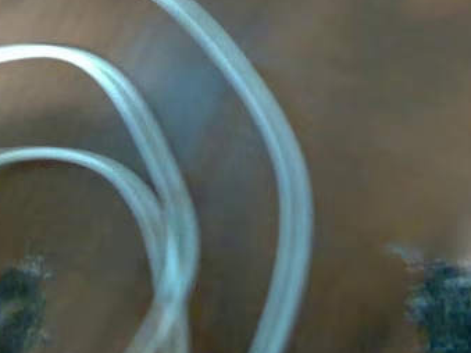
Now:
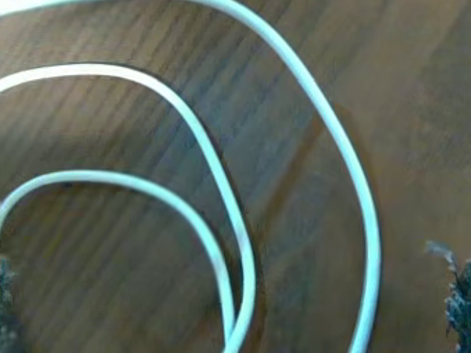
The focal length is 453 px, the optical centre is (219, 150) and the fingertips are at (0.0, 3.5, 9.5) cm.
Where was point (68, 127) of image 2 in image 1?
[15, 107]
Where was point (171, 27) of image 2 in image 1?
[104, 3]
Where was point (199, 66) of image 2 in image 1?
[132, 38]
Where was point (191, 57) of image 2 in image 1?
[125, 30]
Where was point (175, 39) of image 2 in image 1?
[108, 15]
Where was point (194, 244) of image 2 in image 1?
[128, 209]
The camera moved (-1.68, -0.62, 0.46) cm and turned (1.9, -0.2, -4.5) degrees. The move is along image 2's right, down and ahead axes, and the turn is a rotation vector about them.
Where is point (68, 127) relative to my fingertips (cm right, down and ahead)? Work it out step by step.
Match in image 1: (15, 107)
Lens distortion: small
Corrected for the turn = (15, 107) rotated by (-1.9, 0.2, 4.5) degrees = (21, 106)
Disparity in x = 21 - 68 = -47 px
Pixels from centre = 21 - 219 = -198 px
Depth = (focal length × move right - pixels from centre × move ahead) / disparity = (453 × (-1.68) - (-198) × 0.46) / (-47) = (-761.04 - (-91.08)) / (-47) = -669.96 / (-47) = 14.3 cm
Right of the camera = (x - centre x) × depth / focal length = (68 - 219) × 14.3 / 453 = -4.8 cm
Down from the camera = (y - centre y) × depth / focal length = (127 - 150) × 14.3 / 453 = -0.7 cm
From the fingertips = (right, down, depth) - fingertips = (-4.8, -0.7, 14.3) - (0.0, 3.5, 9.5) = (-4.8, -4.2, 4.8) cm
Would the fingertips close on that exact spot? no
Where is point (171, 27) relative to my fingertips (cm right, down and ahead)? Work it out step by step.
Match in image 1: (104, 3)
Lens distortion: small
Corrected for the turn = (104, 3) rotated by (-1.9, 0.2, 4.5) degrees = (118, 11)
Disparity in x = 118 - 171 = -53 px
Pixels from centre = 118 - 219 = -101 px
Depth = (focal length × move right - pixels from centre × move ahead) / disparity = (453 × (-1.68) - (-101) × 0.46) / (-53) = (-761.04 - (-46.46)) / (-53) = -714.58 / (-53) = 13.5 cm
Right of the camera = (x - centre x) × depth / focal length = (171 - 219) × 13.5 / 453 = -1.4 cm
Down from the camera = (y - centre y) × depth / focal length = (27 - 150) × 13.5 / 453 = -3.7 cm
From the fingertips = (right, down, depth) - fingertips = (-1.4, -3.7, 13.5) - (0.0, 3.5, 9.5) = (-1.4, -7.2, 4.0) cm
Would the fingertips close on that exact spot? no
